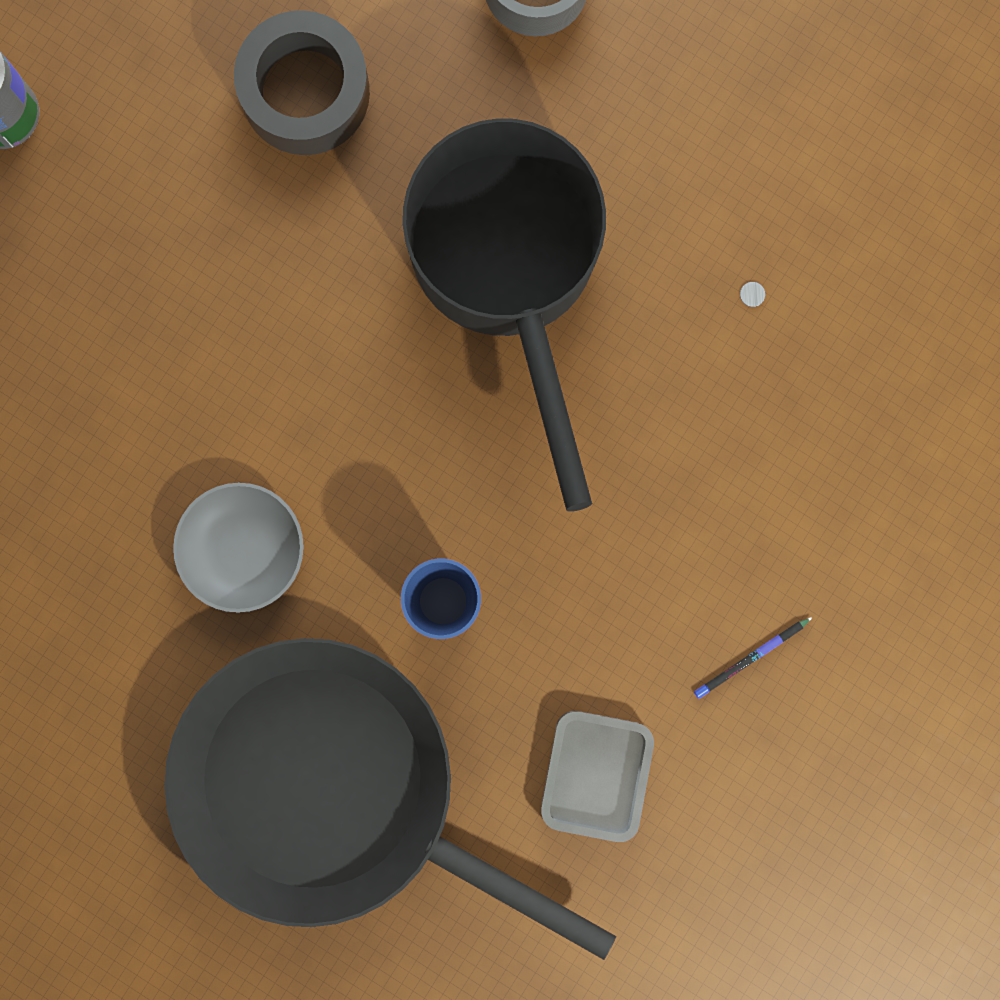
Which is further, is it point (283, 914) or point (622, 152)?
point (622, 152)

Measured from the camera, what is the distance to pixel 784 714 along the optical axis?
5.018 feet

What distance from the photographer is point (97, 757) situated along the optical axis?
1520mm

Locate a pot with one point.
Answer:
[510, 250]

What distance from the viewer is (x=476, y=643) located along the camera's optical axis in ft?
5.02

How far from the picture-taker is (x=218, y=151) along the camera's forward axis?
61.60 inches

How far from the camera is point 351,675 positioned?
59.91 inches

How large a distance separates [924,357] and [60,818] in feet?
2.80

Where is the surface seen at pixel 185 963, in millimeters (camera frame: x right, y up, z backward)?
(-269, -396, -1506)

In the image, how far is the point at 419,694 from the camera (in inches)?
58.37

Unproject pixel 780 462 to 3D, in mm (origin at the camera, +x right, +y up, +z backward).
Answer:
(246, 33, -1547)

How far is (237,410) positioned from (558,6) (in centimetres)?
44.9

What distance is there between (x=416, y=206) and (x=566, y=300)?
0.17 m

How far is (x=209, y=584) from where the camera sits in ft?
5.00

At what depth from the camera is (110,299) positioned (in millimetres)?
1553

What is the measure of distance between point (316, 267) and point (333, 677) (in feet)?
1.19
